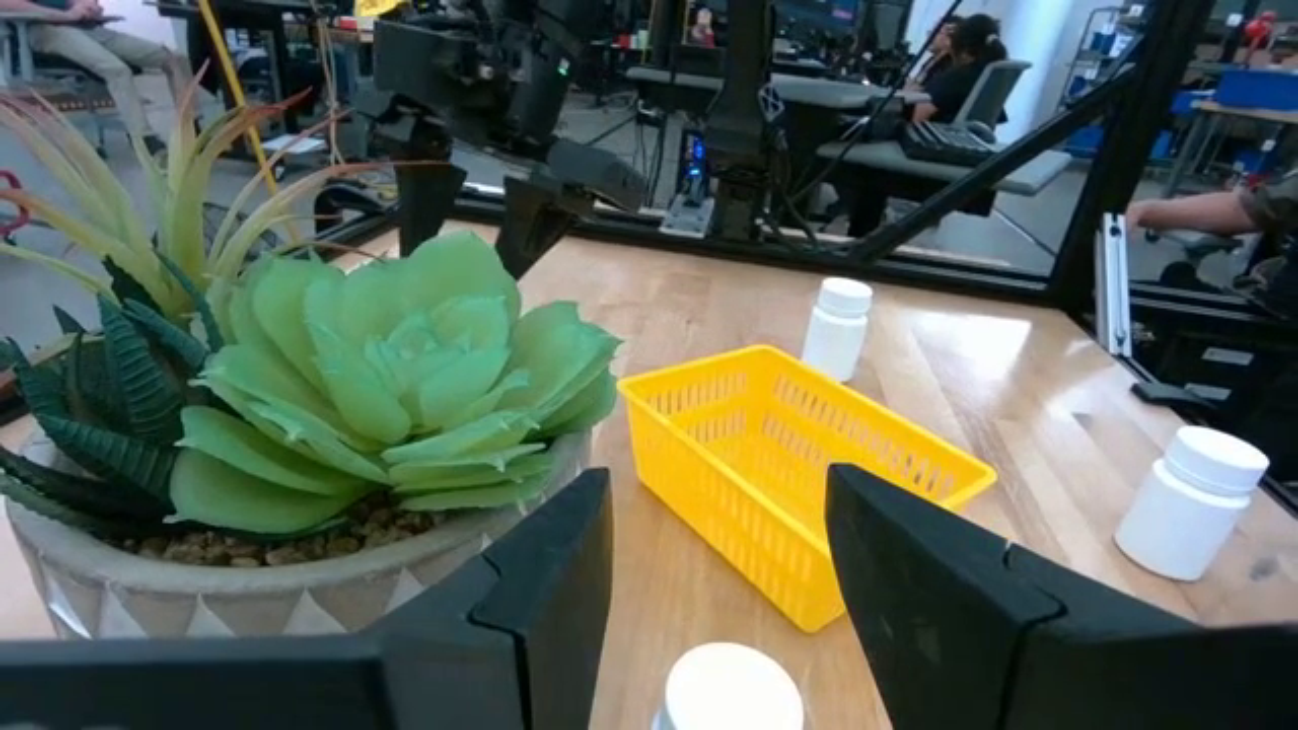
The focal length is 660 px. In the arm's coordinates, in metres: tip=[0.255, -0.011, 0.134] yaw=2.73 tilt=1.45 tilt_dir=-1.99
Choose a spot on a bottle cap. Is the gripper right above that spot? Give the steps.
Bottle cap: pixel (725, 686)
Spot straight below the gripper: below the picture
Error right in the picture: about 0.016 m
Error up in the picture: about 0.017 m
Picture right, in the arm's axes = (cos(yaw), sin(yaw)) = (cos(2.73), sin(2.73)) = (-0.916, 0.400)
Picture up, in the arm's axes = (-sin(yaw), cos(yaw)) = (-0.400, -0.916)
Move = error right * picture right + error up * picture up = 0.016 * (-0.916, 0.400) + 0.017 * (-0.400, -0.916) = (-0.021, -0.009) m
Goal = tip + move = (0.255, -0.011) + (-0.021, -0.009) = (0.234, -0.020) m
Distance to move = sqrt((-0.021)^2 + (-0.009)^2) = 0.023 m
Lined up (within 0.02 m)? 0.023 >= 0.02, so no
